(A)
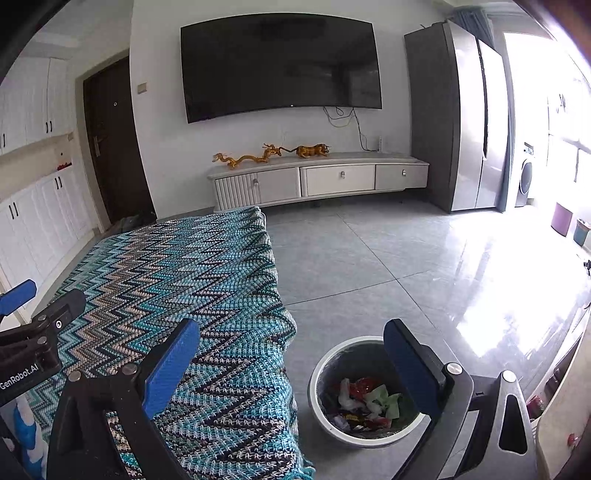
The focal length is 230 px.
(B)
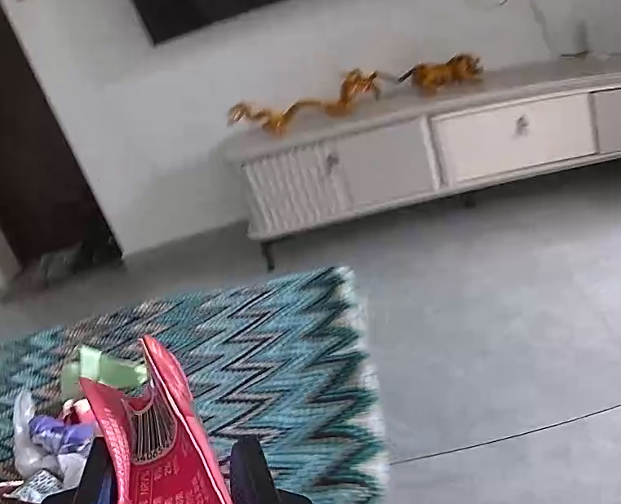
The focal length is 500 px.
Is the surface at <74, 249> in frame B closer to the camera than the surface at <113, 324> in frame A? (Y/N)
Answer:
N
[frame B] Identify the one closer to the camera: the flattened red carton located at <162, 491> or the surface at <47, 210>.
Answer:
the flattened red carton located at <162, 491>
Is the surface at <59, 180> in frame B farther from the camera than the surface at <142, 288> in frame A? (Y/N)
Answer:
Y
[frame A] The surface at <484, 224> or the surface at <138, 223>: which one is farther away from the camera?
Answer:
the surface at <138, 223>
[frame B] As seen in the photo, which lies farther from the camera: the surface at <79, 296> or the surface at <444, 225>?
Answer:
the surface at <79, 296>
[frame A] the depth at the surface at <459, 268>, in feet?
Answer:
3.4 ft
